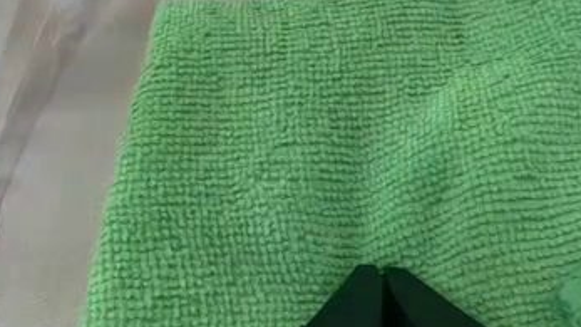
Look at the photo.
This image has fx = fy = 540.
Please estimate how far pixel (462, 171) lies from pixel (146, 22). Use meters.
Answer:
0.112 meters
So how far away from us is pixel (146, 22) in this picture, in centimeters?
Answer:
17.4 centimeters
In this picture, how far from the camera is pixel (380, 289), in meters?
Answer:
0.092 meters
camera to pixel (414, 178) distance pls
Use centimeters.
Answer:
11.3 centimeters
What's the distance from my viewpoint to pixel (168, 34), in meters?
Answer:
0.146 meters
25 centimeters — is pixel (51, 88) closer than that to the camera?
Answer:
Yes
